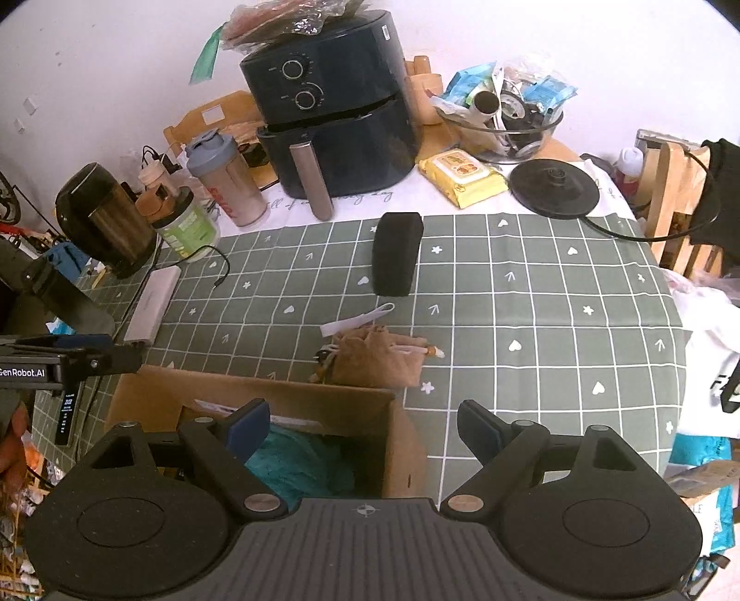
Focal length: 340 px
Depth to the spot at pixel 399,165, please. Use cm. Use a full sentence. From the viewpoint of this photo, the spot at pixel 399,165 is 52.6cm away.
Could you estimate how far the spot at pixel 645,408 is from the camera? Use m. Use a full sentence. The spot at pixel 645,408 appears at a camera distance of 0.274m.
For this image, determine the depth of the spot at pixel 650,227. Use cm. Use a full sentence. The estimated depth of the spot at pixel 650,227 from the camera is 38.3cm.
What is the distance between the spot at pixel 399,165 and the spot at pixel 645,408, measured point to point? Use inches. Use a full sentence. Measured point to point, the spot at pixel 399,165 and the spot at pixel 645,408 are 19.5in apart.
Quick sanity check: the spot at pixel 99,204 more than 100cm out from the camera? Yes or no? No.
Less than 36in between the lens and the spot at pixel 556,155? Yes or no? Yes.
